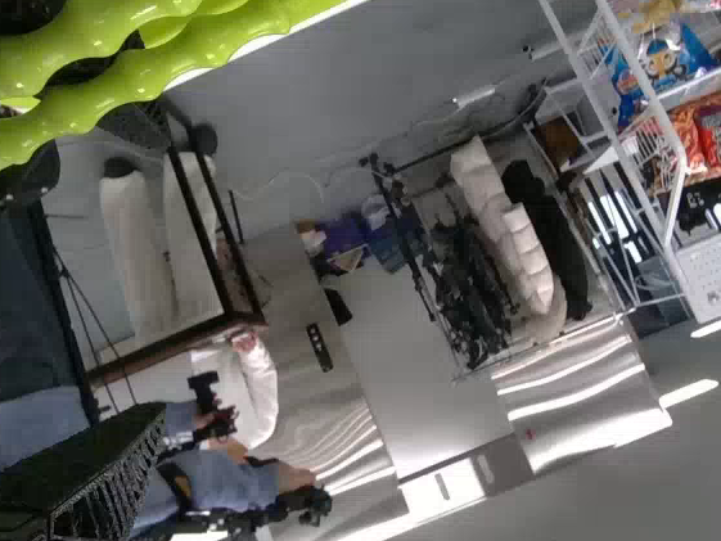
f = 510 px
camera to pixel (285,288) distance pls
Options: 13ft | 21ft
13ft
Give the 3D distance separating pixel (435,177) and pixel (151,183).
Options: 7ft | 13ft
7ft
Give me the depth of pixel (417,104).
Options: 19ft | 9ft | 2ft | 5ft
9ft
